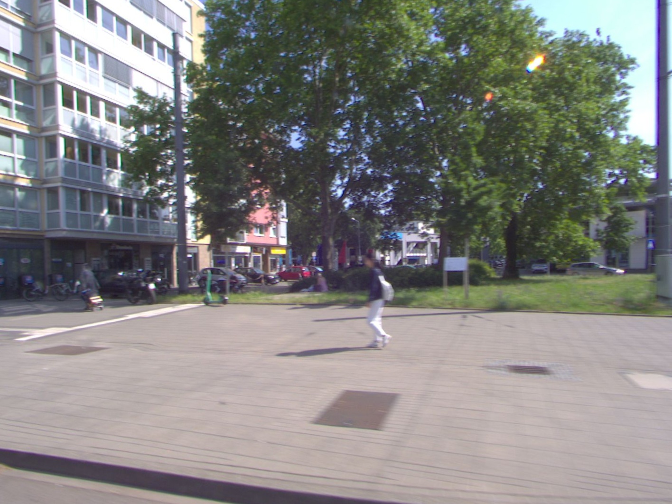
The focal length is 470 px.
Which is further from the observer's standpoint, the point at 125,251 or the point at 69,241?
the point at 125,251

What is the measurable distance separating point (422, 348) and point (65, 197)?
78.2 ft

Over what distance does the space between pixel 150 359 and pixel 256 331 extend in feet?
9.90

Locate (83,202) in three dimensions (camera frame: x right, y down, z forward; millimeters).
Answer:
(-15274, -2886, 27761)

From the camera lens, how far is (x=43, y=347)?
28.4ft

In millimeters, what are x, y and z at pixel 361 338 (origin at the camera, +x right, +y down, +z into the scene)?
(505, 1632, 9150)

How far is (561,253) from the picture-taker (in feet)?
111

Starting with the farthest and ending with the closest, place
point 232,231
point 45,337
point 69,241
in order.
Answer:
point 69,241 > point 232,231 > point 45,337

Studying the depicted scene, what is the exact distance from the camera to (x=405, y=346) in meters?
8.30

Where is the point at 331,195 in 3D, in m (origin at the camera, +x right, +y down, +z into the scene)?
(-0.30, -3.35, 29.28)

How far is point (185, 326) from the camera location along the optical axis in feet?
36.6

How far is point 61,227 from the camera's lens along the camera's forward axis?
25002 mm

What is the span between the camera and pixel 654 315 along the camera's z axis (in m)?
11.6

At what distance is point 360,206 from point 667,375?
29978 millimetres

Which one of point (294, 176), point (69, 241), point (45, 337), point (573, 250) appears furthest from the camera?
point (573, 250)

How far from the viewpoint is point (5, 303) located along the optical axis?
61.6 ft

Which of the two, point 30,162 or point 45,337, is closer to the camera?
point 45,337

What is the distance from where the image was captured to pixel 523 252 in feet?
116

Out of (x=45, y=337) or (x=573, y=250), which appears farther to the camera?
(x=573, y=250)

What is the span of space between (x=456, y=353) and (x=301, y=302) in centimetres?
794

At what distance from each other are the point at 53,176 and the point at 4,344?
63.0ft

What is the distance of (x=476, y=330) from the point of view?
995cm

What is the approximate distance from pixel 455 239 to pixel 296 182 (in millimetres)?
18468
